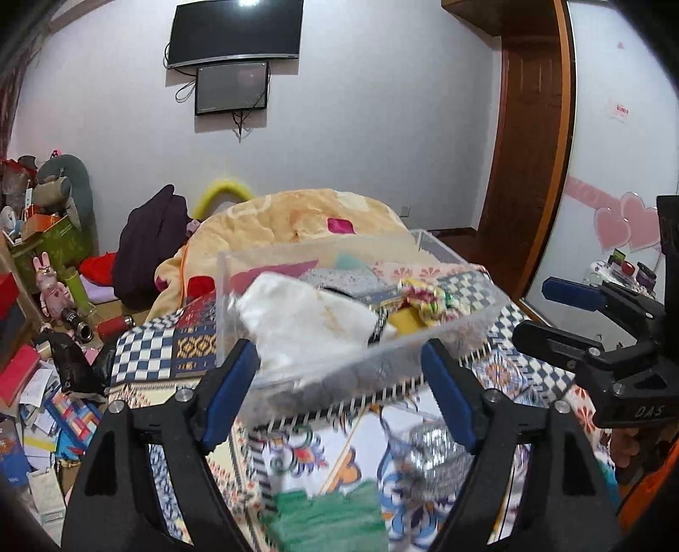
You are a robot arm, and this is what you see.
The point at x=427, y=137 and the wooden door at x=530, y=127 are 918 mm apart.
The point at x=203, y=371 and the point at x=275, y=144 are 1442 mm apart.
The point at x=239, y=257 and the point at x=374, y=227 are 636 mm apart.
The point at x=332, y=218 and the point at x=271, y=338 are 670 mm apart.
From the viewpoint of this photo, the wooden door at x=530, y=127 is 1412 mm away.
